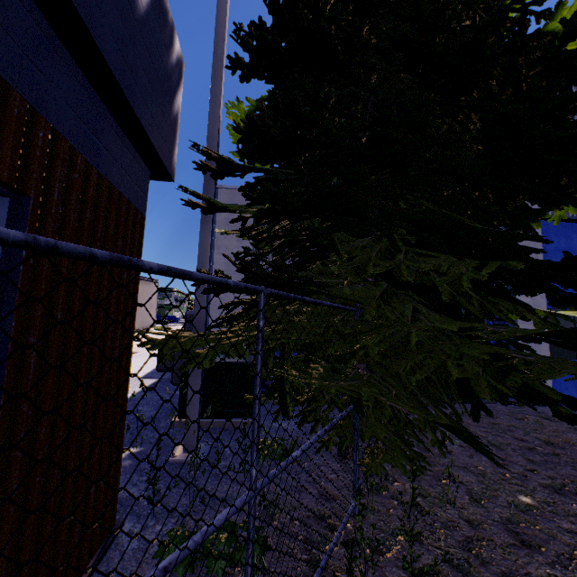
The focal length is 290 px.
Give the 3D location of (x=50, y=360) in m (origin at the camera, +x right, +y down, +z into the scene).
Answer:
(-1.40, 0.42, 1.69)

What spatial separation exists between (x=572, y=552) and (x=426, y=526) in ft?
4.06

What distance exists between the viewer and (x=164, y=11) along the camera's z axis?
8.87ft

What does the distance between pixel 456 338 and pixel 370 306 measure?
1.04 metres

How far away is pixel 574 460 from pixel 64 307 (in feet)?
22.9

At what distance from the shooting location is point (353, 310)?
10.3ft

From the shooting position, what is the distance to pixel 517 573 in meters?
2.38

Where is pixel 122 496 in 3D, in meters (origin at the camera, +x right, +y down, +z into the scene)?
(-1.81, 2.26, 3.13)

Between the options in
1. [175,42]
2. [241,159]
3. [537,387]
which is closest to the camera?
[537,387]

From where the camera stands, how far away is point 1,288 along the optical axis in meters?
1.40

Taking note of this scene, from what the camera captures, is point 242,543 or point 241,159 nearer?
point 242,543

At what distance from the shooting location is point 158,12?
2553 millimetres

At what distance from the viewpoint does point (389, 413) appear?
140 inches

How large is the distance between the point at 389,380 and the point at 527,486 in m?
3.39

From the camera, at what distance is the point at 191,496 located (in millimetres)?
3188

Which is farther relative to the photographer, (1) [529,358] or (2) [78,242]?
(1) [529,358]

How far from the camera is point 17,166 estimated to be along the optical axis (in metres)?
1.40

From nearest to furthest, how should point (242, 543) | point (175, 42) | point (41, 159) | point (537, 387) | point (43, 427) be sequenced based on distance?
1. point (41, 159)
2. point (43, 427)
3. point (537, 387)
4. point (242, 543)
5. point (175, 42)

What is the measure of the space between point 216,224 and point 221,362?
3.46 m

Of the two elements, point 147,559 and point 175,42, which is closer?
point 147,559

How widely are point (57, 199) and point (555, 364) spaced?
11.5 feet

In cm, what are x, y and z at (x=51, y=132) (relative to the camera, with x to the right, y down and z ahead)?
(-132, -87, 161)

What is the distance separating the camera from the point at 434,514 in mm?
3102
